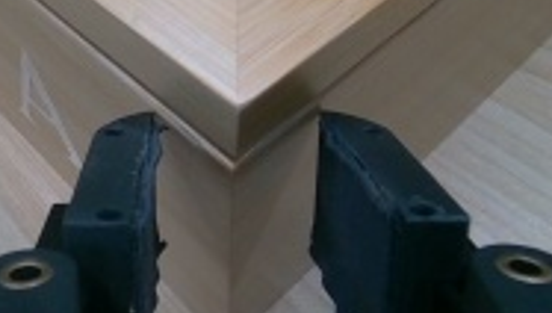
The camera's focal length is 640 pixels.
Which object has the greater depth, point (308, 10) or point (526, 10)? point (526, 10)
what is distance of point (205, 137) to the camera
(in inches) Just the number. 3.3
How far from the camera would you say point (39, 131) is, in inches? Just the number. 6.5
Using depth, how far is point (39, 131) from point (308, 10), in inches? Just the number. 4.2
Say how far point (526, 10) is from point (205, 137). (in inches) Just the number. 4.7
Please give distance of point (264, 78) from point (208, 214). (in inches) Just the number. 1.1
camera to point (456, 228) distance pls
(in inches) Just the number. 2.8
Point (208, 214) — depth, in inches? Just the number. 3.8
